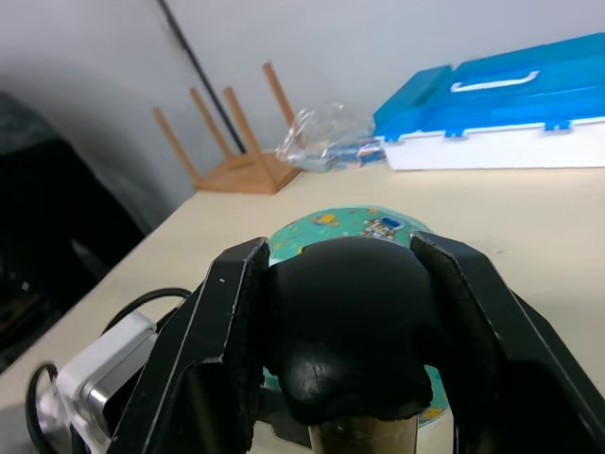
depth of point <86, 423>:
180 millimeters
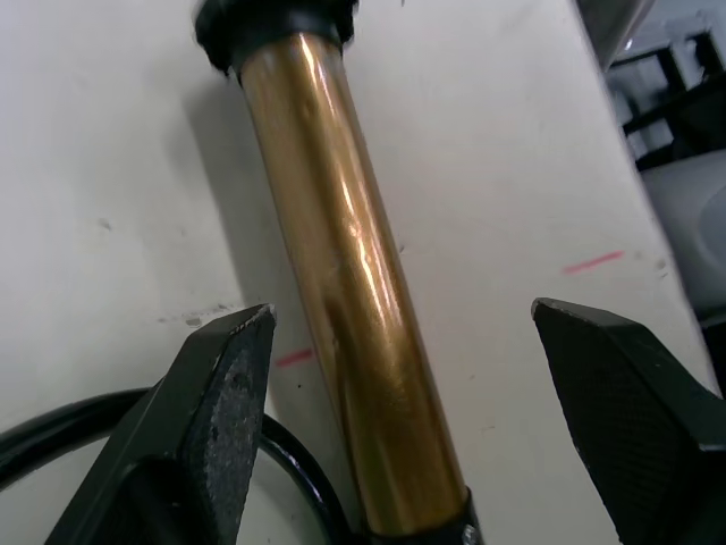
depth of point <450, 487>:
114 millimeters
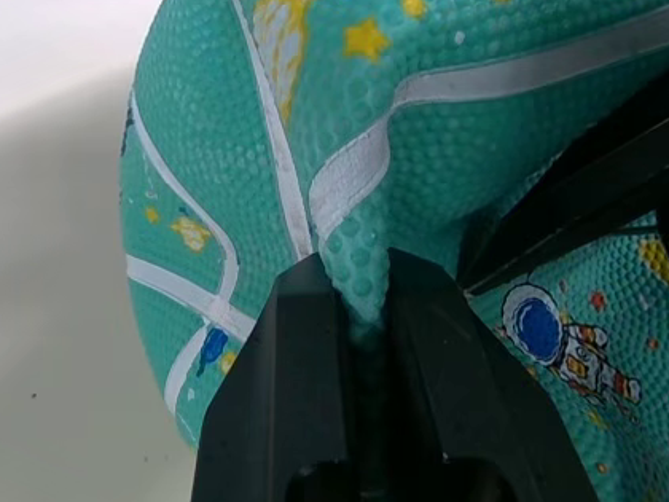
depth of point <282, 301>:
75 millimeters
